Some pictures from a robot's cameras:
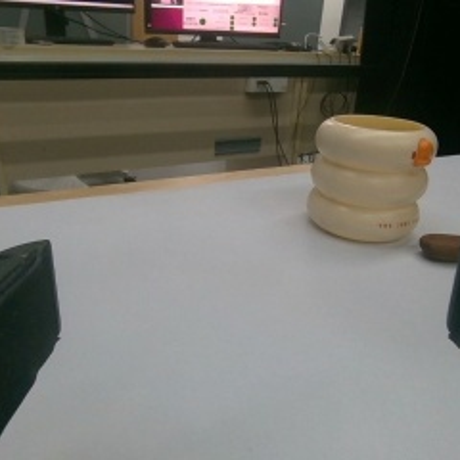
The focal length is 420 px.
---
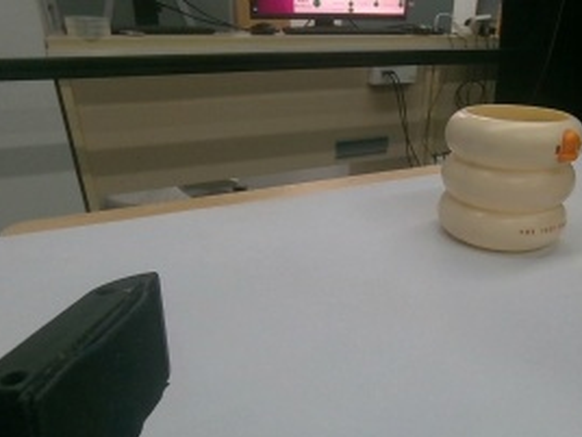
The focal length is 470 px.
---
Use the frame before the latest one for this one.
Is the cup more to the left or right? right
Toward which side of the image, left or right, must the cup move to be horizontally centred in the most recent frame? left
